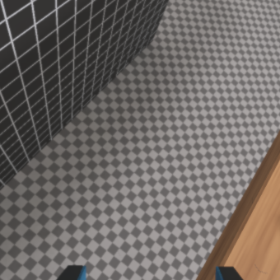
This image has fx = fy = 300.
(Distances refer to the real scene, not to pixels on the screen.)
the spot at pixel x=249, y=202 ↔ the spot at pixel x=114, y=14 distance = 23.7 inches
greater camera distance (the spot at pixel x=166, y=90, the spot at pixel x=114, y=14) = The spot at pixel x=166, y=90
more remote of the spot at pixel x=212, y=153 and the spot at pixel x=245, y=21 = The spot at pixel x=245, y=21
